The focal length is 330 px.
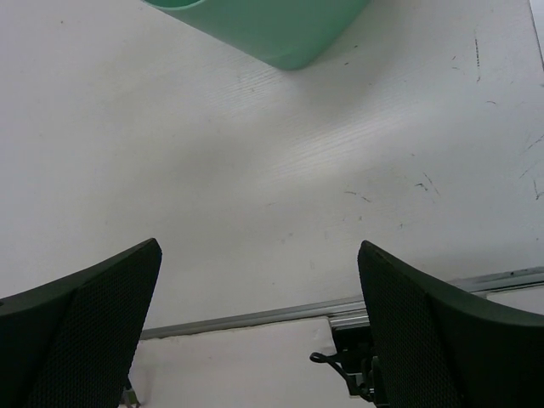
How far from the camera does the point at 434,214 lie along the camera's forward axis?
0.41 meters

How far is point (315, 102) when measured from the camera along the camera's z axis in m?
0.43

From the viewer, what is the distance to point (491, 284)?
40.4 centimetres

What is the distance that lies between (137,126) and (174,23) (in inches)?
6.30

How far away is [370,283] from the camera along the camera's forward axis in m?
0.13

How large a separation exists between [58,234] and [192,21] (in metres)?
0.56

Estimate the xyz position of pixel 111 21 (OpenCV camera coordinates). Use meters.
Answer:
(-0.241, -0.282, 0.494)

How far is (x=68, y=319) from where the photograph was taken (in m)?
0.08

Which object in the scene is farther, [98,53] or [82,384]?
[98,53]

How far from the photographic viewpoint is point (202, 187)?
50.2cm

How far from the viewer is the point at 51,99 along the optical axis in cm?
55.9

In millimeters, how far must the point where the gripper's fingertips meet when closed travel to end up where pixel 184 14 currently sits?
154

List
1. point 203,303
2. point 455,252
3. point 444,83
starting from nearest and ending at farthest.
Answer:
point 444,83 < point 455,252 < point 203,303

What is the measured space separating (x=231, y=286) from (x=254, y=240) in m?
0.09

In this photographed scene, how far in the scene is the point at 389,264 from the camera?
0.11 metres

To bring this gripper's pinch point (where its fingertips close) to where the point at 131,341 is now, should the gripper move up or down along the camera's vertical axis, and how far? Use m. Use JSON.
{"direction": "down", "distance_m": 0.032}

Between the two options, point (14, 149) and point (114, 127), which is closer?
point (114, 127)

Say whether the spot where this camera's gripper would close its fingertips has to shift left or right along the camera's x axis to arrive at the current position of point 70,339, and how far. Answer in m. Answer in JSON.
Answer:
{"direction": "left", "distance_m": 0.045}

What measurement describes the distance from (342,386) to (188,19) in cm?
50.1

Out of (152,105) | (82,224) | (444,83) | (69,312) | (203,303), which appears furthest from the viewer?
(82,224)

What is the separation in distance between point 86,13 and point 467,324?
635 mm

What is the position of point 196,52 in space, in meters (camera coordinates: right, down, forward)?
(-0.106, -0.220, 0.463)

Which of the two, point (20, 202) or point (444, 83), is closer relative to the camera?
point (444, 83)

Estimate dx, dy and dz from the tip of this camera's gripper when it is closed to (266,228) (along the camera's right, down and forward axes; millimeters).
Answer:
(-2, 11, 333)

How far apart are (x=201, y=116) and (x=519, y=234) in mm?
435

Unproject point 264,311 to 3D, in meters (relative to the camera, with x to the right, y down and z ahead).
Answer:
(-0.012, 0.157, 0.511)

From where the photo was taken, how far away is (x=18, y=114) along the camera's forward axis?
0.59 m
